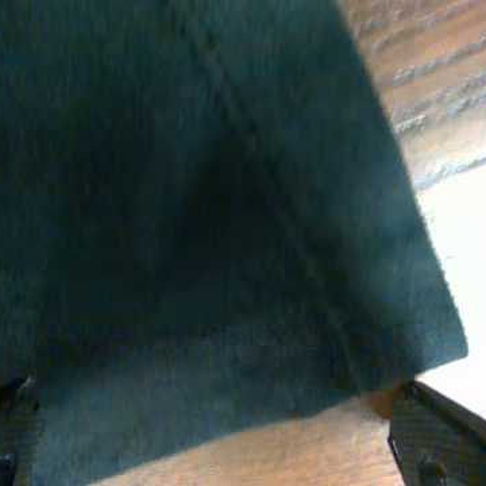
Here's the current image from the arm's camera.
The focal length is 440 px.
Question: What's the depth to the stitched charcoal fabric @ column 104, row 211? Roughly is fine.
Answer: 3in.

